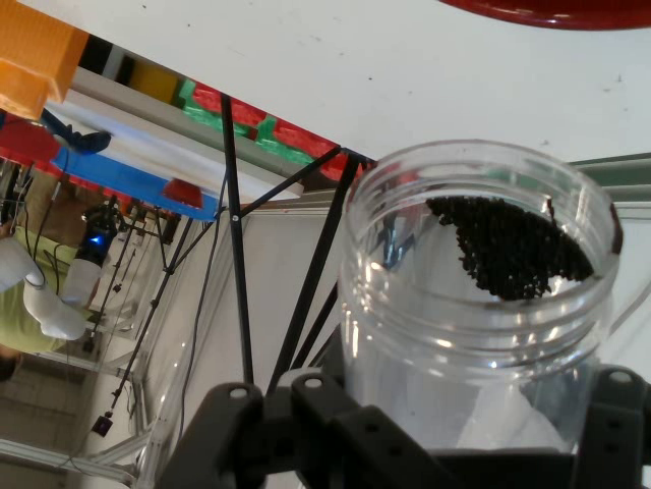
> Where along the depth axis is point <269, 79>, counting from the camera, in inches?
24 inches
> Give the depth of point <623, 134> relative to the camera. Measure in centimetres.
46 centimetres
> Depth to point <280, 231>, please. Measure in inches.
87 inches
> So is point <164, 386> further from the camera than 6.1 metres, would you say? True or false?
false
